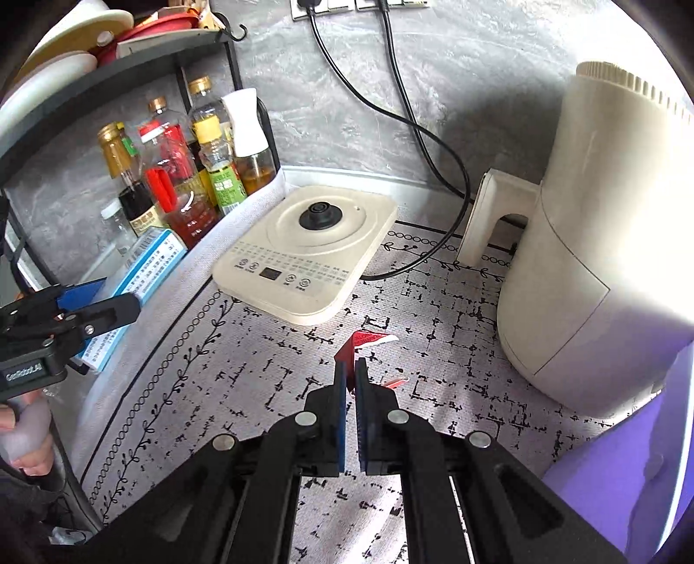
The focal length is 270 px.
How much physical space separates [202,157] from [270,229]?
15.5cm

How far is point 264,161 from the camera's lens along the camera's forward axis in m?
0.355

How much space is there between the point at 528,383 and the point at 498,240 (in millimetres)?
200

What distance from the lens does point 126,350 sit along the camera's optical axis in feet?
0.765

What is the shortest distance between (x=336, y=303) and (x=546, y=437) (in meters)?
0.239

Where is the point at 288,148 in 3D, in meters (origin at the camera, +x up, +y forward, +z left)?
(0.245, 0.383, 0.096)

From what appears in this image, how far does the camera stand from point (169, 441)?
0.191 metres

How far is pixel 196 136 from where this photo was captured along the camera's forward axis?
0.272 m

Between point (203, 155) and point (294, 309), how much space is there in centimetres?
26.9

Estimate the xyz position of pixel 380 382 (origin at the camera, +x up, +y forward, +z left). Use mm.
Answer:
(-74, 223, -29)

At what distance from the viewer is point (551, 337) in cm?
15.1

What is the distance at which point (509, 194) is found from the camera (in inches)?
7.35

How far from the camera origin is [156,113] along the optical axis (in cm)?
27.1

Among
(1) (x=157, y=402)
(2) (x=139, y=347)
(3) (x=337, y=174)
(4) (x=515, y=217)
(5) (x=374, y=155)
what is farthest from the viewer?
(3) (x=337, y=174)

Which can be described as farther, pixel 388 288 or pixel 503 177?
pixel 388 288

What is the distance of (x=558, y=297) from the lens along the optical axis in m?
0.136

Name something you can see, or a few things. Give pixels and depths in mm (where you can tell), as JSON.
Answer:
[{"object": "mat", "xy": [260, 369], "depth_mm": 240}, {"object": "small red scrap", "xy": [347, 352]}, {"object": "purple bin", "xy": [607, 477]}, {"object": "big cream pot", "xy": [586, 260]}]

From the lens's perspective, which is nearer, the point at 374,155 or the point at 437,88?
the point at 437,88
